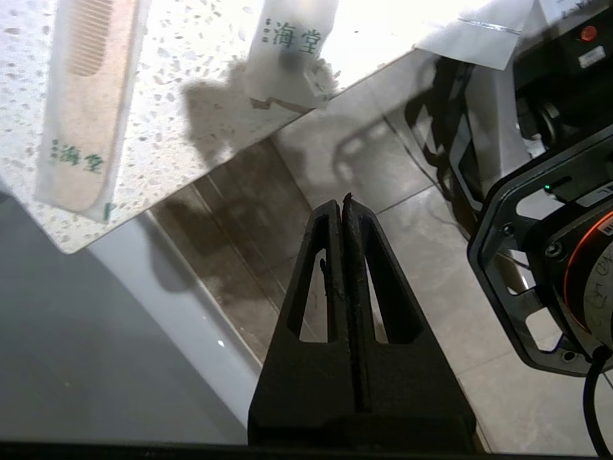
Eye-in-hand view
> How far do you reckon the wrapped comb at (83, 103) is from point (90, 190), in centimetres? Number only.
4.1
> Is it the case that point (90, 190) lies farther from the camera than point (205, 313)?
nope
> What's the depth to the wrapped comb at (83, 103), in centimetres? Number only.
18.9
> closer to camera: point (212, 312) or point (71, 159)?
point (71, 159)
